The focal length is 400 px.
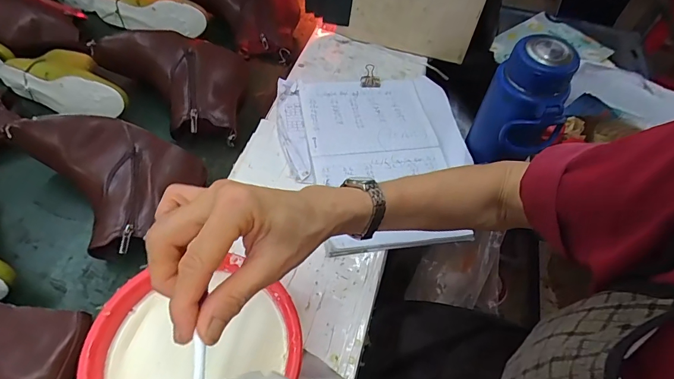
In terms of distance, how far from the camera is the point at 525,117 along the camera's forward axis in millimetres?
524

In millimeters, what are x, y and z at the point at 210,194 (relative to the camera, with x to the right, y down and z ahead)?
(-82, 3, 256)

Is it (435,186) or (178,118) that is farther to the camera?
(178,118)

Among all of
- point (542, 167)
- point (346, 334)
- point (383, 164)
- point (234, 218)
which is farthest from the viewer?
point (383, 164)

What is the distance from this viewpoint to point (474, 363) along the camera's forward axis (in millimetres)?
460

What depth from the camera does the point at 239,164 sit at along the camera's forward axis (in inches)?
22.59

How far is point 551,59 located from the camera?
0.50 meters

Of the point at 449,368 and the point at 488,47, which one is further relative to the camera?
the point at 488,47

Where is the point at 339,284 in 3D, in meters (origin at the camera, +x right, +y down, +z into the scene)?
(0.003, 0.118, 0.490)

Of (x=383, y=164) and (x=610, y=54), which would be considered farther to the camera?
(x=610, y=54)

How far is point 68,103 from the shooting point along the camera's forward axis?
0.62 m

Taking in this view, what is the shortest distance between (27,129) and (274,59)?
1.346ft

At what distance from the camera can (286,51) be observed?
2.421 ft

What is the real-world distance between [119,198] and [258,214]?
1.099ft

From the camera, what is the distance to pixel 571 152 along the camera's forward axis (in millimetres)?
329

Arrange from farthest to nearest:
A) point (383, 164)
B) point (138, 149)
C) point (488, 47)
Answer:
point (488, 47)
point (383, 164)
point (138, 149)

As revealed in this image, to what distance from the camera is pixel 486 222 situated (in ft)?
1.32

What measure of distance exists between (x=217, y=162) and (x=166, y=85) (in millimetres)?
152

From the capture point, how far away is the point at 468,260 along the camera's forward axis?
782 millimetres

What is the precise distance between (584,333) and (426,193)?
0.16 m

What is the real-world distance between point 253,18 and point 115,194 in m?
0.43

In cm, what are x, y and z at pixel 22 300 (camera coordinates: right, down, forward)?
(-38.2, 13.5, 48.0)

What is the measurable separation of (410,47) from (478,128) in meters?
0.24
